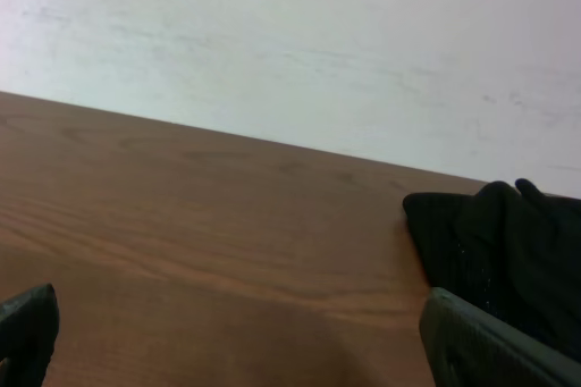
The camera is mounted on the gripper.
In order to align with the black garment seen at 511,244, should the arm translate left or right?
right
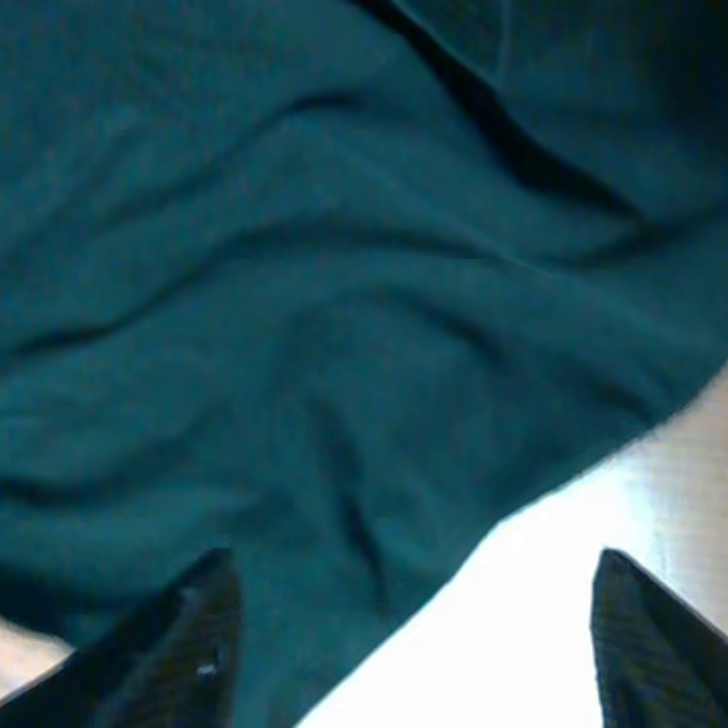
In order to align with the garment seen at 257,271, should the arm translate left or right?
left
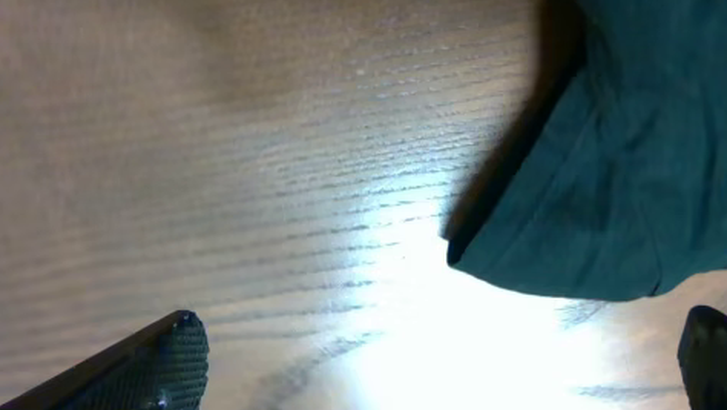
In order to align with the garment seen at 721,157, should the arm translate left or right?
right
